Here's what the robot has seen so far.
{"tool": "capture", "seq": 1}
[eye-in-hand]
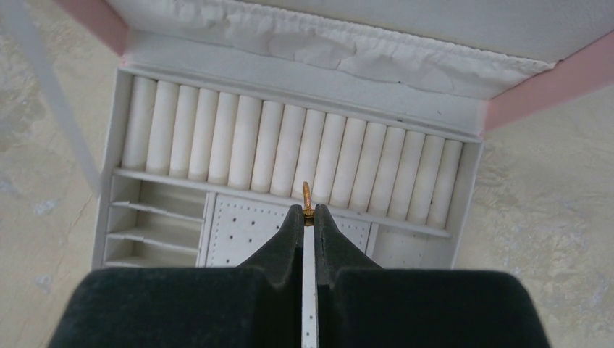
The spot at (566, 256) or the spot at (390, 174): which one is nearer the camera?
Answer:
The spot at (390, 174)
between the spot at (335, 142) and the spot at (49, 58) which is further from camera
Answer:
The spot at (49, 58)
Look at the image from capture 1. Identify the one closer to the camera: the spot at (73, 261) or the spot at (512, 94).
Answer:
The spot at (512, 94)
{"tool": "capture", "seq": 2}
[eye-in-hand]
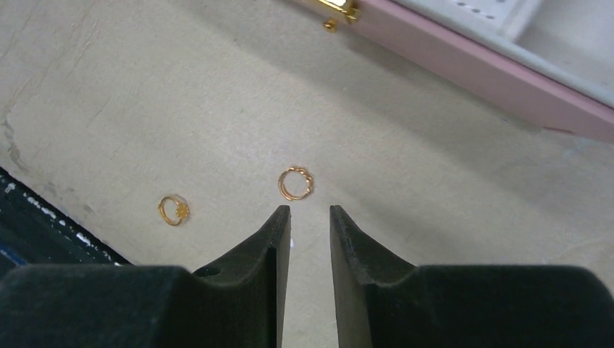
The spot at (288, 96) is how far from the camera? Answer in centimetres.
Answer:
18.1 cm
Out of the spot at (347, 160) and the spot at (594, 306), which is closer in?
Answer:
The spot at (594, 306)
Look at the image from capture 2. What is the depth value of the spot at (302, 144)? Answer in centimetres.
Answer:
18.6 cm
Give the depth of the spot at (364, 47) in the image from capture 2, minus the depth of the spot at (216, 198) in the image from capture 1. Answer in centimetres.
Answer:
-3.5 cm
